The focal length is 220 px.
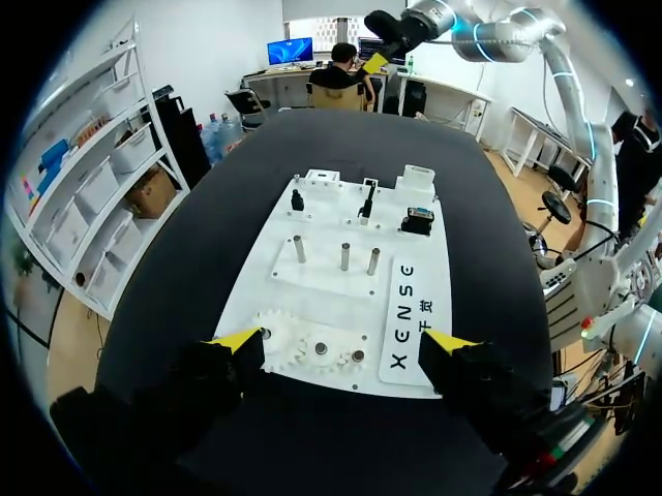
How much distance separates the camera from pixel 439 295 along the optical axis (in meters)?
0.23

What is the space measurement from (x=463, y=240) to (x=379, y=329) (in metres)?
0.19

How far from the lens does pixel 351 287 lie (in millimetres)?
237

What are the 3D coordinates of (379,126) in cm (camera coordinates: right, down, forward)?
(11.1, -36.8, 55.2)

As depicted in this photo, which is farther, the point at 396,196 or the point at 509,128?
the point at 509,128

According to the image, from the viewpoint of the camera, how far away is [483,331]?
20.5cm

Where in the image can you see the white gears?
[310, 350]

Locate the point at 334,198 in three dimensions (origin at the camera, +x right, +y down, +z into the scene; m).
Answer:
(-0.010, -0.084, 0.332)

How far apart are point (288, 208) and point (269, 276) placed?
0.12m

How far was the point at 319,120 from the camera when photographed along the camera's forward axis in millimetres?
579

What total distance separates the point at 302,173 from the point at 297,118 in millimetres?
367

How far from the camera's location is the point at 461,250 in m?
0.28

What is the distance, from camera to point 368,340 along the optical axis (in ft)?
0.66

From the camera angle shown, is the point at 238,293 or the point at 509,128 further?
the point at 509,128

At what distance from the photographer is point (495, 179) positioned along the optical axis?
41.8cm

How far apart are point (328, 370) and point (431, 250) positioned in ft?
0.65

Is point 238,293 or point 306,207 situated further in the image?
point 306,207

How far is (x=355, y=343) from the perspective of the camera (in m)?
0.20
